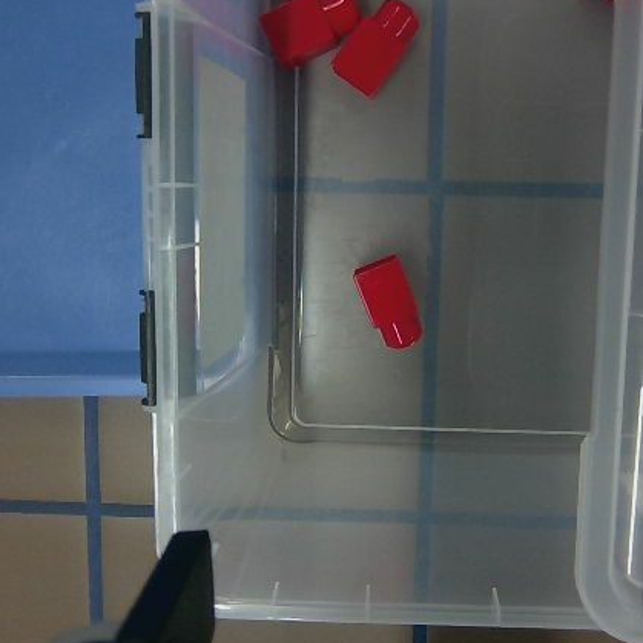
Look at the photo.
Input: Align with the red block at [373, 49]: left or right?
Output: Left.
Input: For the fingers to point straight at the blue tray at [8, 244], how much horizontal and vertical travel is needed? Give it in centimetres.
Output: 26 cm to the left; 5 cm up.
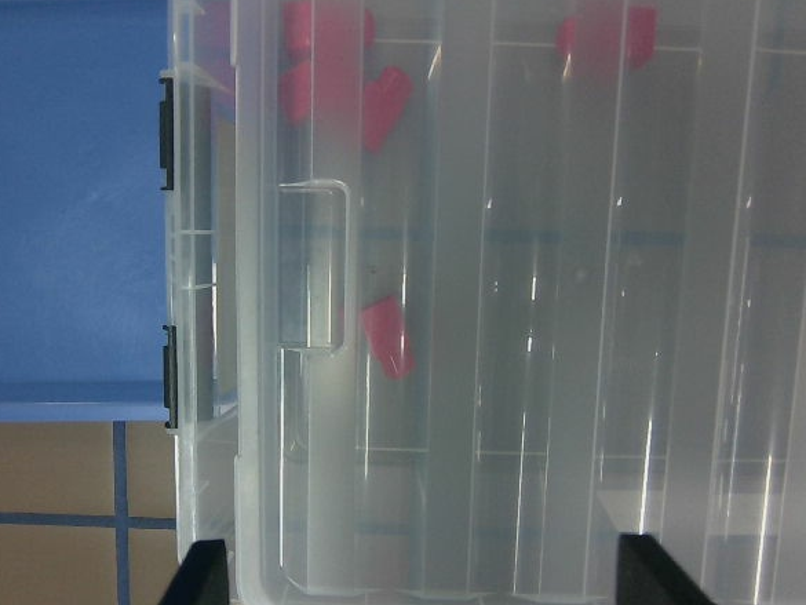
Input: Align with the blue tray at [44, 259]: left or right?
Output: Left.
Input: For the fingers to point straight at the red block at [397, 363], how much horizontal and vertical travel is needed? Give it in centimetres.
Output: 0 cm to the left; 3 cm up.
